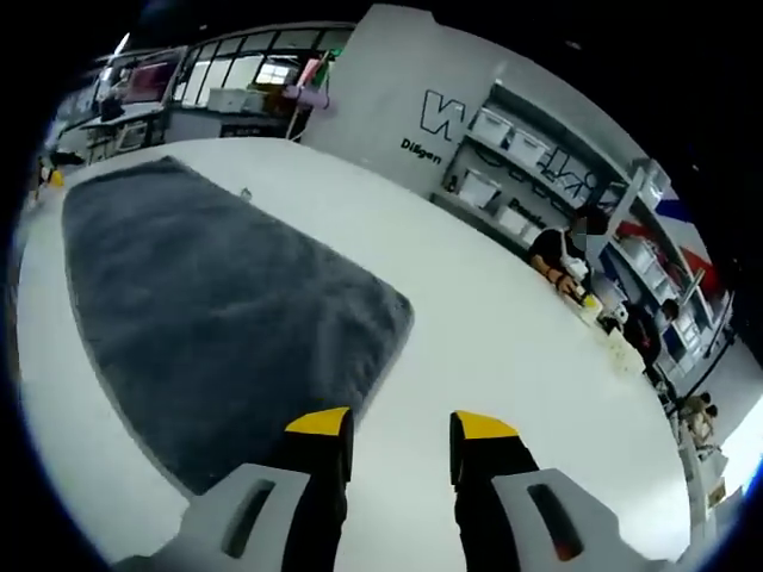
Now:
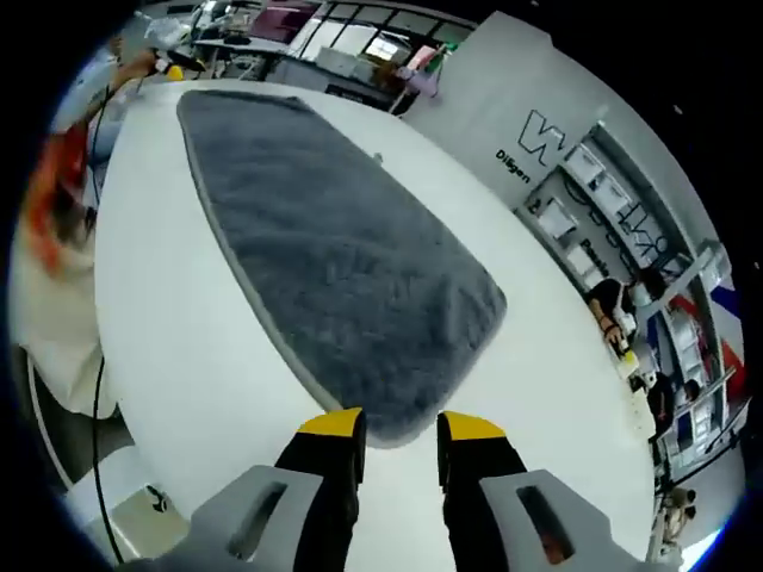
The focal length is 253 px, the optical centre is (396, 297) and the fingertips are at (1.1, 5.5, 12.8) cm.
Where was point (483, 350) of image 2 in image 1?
[388, 372]
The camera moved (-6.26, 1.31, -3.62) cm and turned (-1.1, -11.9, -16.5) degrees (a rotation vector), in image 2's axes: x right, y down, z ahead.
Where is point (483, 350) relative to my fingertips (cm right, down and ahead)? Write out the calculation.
Same point in image 1: (388, 372)
Lens distortion: too large to triangulate
Depth ≈ 28.3 cm
Right of the camera ≈ 10.3 cm
Down from the camera ≈ 6.3 cm
From the fingertips = (right, down, depth) - fingertips = (10.3, 6.3, 28.3) - (1.1, 5.5, 12.8) = (9.2, 0.8, 15.5) cm
Would closing now pinch that exact spot? no
